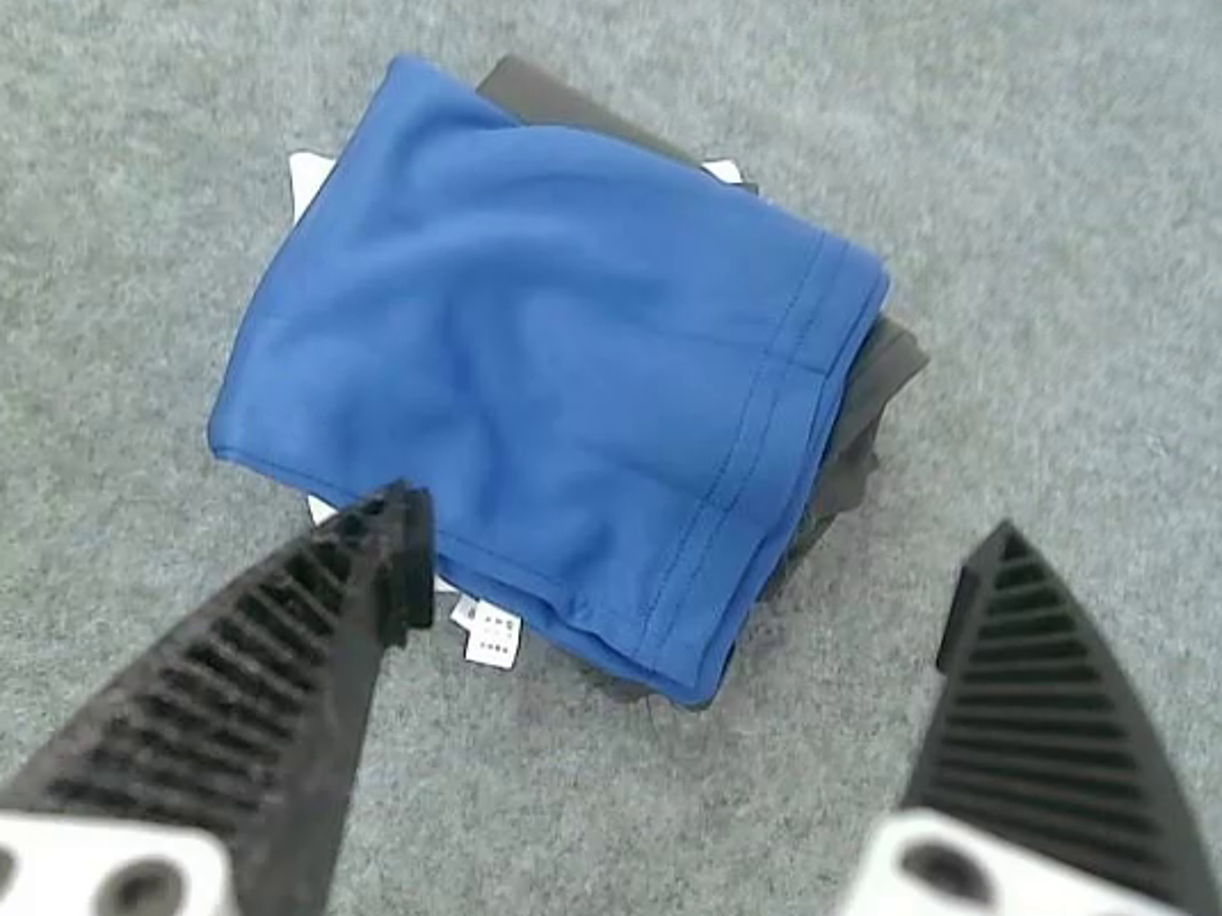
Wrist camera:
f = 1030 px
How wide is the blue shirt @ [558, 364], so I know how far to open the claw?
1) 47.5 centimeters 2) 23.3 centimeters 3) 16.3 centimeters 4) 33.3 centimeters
3

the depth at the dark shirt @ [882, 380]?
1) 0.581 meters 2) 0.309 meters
2

